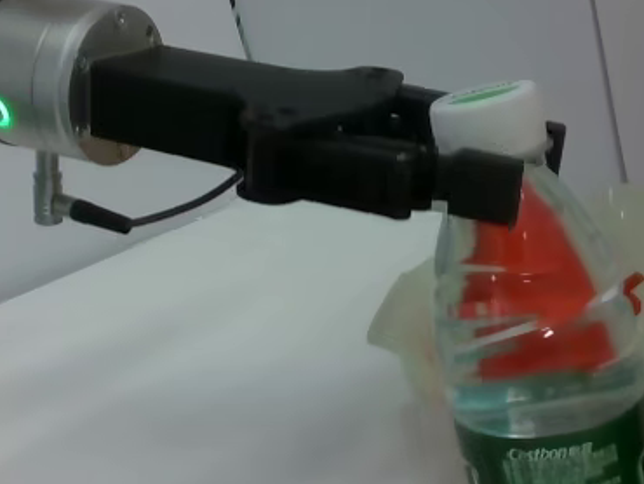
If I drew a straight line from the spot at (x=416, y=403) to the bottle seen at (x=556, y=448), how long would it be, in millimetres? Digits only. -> 221
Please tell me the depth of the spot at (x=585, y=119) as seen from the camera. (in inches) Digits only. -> 24.9
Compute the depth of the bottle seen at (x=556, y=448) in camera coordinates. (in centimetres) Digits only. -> 30.7
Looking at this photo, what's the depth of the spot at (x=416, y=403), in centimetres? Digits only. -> 52.6
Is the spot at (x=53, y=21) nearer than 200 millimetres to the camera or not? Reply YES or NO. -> NO
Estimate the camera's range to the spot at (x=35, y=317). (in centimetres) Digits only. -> 80.4
